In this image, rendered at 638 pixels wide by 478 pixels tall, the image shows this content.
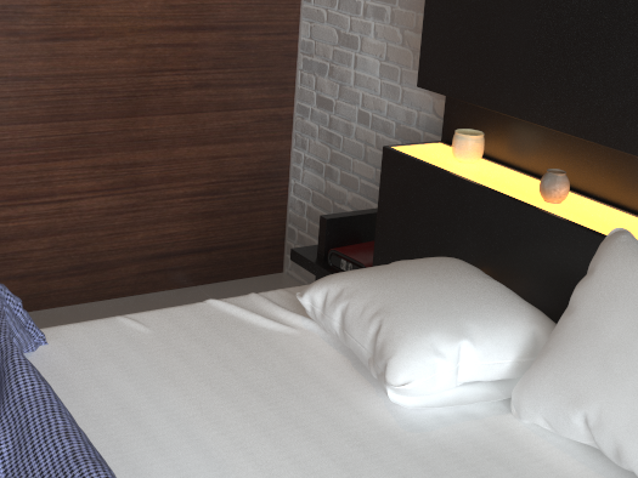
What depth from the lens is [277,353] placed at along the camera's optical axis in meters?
2.50

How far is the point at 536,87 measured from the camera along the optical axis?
2683mm

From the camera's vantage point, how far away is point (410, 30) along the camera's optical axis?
336 cm

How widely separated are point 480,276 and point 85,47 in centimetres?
164

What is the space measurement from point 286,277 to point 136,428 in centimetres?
206

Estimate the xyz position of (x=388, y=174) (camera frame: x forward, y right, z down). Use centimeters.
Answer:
(306, 20, -19)

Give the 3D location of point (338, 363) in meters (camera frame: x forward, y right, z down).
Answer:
(2.48, 0.04, 0.28)

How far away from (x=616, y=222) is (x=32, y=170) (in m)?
1.92

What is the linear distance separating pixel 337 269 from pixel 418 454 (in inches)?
51.6

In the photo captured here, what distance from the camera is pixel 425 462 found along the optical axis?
2.10 meters

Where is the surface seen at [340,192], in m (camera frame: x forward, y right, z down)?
(3.81, 0.08, -0.17)

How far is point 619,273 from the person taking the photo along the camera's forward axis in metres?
2.18

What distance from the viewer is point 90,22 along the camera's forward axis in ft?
11.3

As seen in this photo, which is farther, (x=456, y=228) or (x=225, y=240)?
(x=225, y=240)

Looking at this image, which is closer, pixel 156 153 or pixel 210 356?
pixel 210 356

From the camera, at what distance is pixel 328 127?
382 cm

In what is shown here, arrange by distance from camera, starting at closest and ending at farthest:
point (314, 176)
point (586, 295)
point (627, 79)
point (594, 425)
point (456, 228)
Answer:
point (594, 425) < point (586, 295) < point (627, 79) < point (456, 228) < point (314, 176)

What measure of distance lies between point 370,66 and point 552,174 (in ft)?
3.65

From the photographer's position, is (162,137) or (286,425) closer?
(286,425)

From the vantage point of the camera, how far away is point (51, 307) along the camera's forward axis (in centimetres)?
372

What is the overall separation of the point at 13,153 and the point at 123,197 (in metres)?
0.43

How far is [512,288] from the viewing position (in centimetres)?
269

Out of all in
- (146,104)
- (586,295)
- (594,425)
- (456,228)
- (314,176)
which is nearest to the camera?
(594,425)
